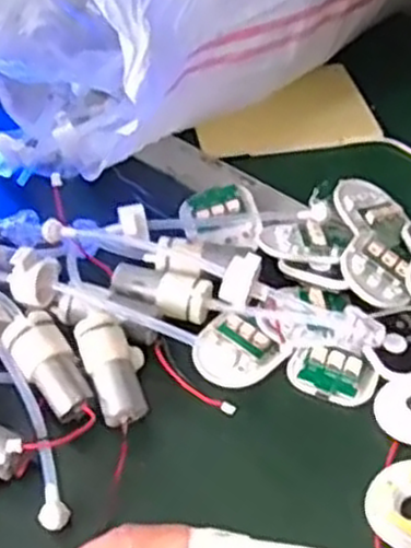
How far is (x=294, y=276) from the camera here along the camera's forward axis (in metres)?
0.509

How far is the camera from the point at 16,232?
532 mm

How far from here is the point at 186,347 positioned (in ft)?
1.613

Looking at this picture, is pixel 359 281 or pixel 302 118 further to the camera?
pixel 302 118

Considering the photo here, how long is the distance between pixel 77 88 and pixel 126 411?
0.883 feet

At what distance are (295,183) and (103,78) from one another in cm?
17.8

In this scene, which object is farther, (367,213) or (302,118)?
(302,118)

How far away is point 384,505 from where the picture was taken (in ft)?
1.383

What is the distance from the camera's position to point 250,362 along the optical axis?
0.486 metres

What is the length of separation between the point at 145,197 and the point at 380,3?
0.239m

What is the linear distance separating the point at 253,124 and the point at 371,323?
0.879 feet

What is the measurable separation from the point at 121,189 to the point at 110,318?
0.460 ft

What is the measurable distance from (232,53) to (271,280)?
16.5cm

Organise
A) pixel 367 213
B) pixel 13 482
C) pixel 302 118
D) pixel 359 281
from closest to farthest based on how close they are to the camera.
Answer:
pixel 13 482, pixel 359 281, pixel 367 213, pixel 302 118

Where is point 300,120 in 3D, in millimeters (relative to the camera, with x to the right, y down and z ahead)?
(77, -125, 689)

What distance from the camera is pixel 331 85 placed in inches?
27.55

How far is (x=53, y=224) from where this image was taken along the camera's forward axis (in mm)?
521

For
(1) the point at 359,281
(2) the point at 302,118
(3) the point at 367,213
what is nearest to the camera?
(1) the point at 359,281

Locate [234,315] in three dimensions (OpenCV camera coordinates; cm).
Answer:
(1.7, 2.5, 50.0)

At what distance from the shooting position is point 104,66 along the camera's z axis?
551 millimetres

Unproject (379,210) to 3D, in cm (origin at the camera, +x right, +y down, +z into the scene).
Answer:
(11.5, -4.2, 55.5)

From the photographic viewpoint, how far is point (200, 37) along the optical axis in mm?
553

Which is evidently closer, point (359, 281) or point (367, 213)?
point (359, 281)
